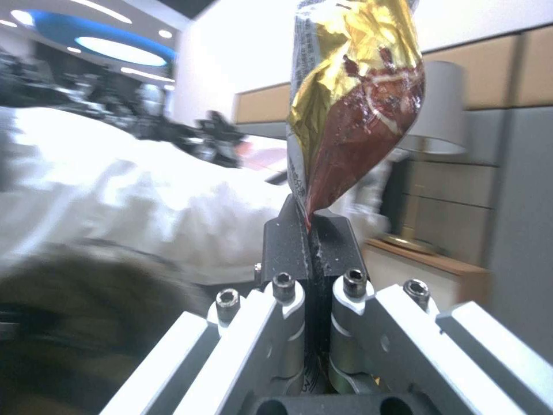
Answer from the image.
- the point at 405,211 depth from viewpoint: 128.4 cm
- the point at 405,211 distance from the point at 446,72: 46.3 cm
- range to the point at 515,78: 107.0 cm
